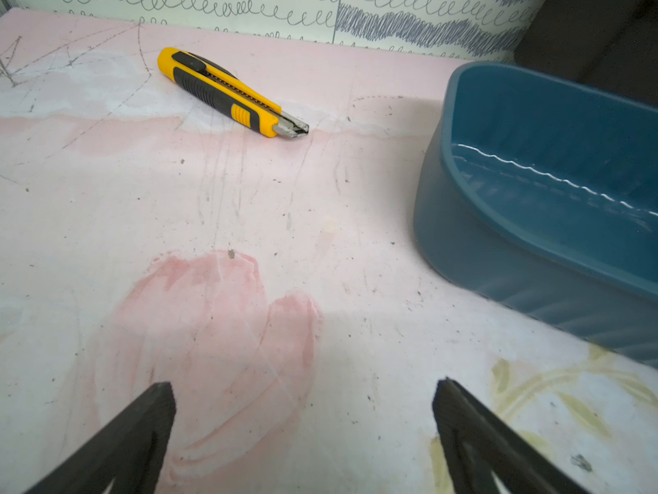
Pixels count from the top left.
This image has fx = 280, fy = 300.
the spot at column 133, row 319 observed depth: 13.7 centimeters
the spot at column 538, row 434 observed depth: 15.2 centimeters
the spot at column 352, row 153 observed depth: 23.4 centimeters
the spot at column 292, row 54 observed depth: 30.2 centimeters
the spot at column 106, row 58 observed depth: 24.2 centimeters
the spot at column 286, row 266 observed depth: 17.0 centimeters
